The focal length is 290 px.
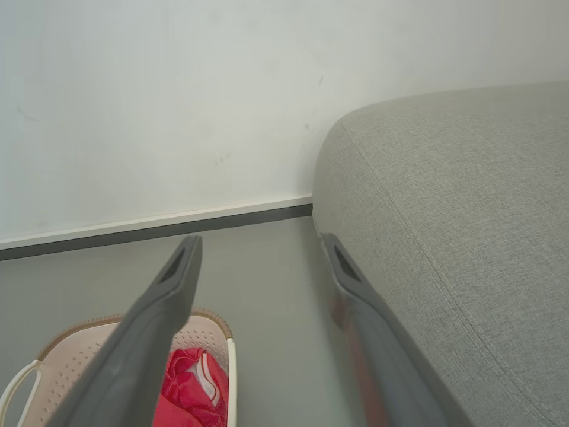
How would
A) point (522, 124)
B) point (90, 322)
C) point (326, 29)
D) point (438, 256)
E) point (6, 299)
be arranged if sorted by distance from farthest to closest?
1. point (6, 299)
2. point (326, 29)
3. point (90, 322)
4. point (522, 124)
5. point (438, 256)

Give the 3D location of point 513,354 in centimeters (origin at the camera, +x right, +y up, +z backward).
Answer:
(15.4, -9.5, -19.7)

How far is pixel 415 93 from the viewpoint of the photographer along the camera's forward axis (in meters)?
0.597

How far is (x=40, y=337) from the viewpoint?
1.771ft

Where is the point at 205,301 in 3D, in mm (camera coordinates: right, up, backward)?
(-161, -181, -589)

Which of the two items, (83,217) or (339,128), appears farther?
(83,217)

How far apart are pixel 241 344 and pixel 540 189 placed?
472mm

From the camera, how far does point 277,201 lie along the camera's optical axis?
2.361ft

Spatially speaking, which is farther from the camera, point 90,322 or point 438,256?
point 90,322

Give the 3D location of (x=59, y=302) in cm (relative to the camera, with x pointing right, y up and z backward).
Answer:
(-49.3, -19.5, -60.3)

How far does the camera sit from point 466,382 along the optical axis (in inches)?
8.26

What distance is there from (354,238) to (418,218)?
86 mm

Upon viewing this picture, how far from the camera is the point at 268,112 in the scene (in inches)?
22.68

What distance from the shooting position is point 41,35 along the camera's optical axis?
1.422 feet

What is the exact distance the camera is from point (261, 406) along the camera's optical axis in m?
0.444

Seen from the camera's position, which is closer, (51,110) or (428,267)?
(428,267)

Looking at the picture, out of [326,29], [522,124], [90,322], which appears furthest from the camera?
[326,29]

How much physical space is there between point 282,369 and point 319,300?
0.145 metres

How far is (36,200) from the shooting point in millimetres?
613

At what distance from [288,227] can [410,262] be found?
46.8 cm

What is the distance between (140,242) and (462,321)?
712 mm

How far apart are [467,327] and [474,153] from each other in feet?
0.632

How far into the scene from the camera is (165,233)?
73.1 centimetres
